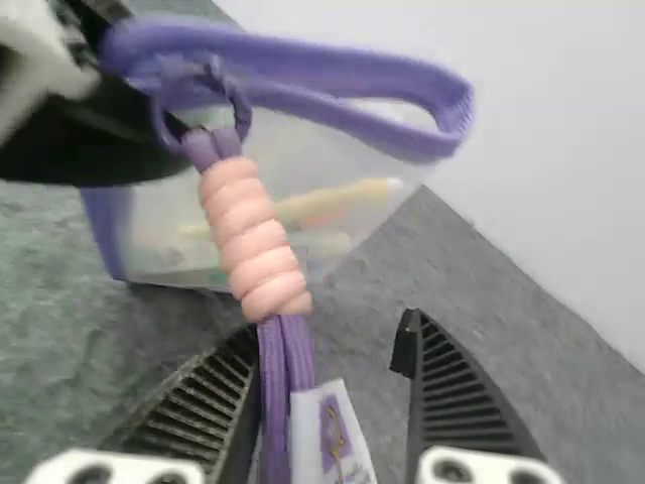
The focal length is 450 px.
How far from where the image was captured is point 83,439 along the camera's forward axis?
0.748ft

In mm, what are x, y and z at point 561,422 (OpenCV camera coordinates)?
(185, 145, 368)

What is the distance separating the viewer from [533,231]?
0.469 meters

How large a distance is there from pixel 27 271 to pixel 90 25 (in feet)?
0.609

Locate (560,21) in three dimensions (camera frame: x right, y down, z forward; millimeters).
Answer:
(194, -187, 387)

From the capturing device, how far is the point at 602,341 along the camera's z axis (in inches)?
18.02

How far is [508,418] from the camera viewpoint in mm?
88

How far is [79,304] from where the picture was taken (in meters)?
0.268

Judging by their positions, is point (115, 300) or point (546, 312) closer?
point (115, 300)

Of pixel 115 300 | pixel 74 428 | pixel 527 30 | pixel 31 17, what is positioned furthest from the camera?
pixel 527 30

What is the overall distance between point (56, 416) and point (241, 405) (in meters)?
0.191

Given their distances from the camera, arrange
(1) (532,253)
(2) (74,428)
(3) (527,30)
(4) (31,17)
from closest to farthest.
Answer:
(4) (31,17), (2) (74,428), (3) (527,30), (1) (532,253)

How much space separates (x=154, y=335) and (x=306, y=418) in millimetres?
207

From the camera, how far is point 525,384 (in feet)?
1.240

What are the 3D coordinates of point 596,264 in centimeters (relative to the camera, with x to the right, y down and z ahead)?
(26.0, 2.2, 45.1)

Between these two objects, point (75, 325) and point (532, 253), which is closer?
point (75, 325)

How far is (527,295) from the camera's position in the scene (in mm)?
453

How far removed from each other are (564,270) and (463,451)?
44.5cm

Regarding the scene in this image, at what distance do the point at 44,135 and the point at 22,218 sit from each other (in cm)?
22.6

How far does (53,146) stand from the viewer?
10.5cm

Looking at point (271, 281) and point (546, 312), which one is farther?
point (546, 312)

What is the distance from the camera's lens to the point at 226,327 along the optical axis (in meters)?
0.298

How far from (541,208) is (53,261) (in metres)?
0.421
